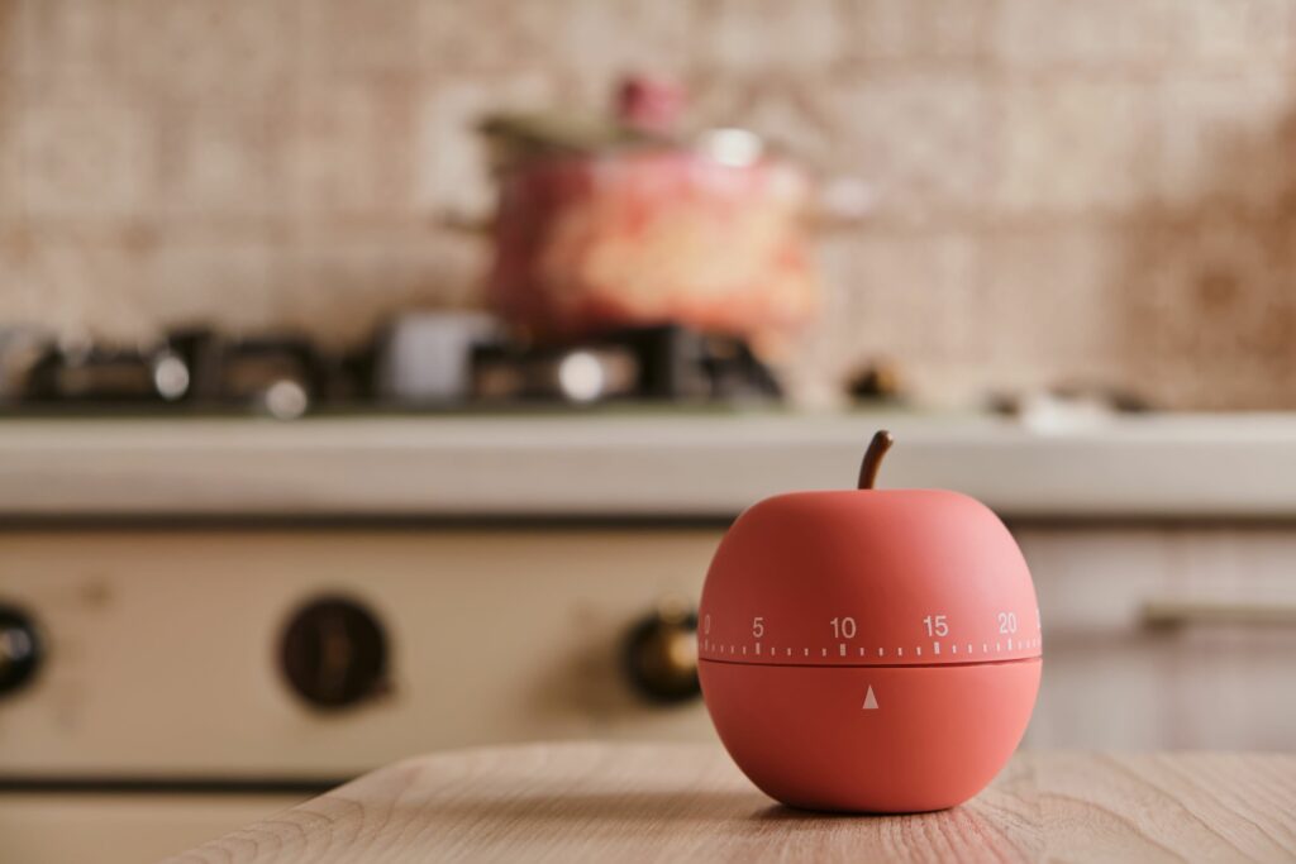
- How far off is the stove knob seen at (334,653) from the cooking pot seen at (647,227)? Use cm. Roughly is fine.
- 39 cm
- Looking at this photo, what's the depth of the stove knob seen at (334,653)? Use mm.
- 1135 mm
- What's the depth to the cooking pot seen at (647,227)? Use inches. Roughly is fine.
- 55 in
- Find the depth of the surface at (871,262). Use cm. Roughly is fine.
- 162 cm
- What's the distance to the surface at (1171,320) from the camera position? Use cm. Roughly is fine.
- 159 cm
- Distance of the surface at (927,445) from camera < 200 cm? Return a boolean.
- true
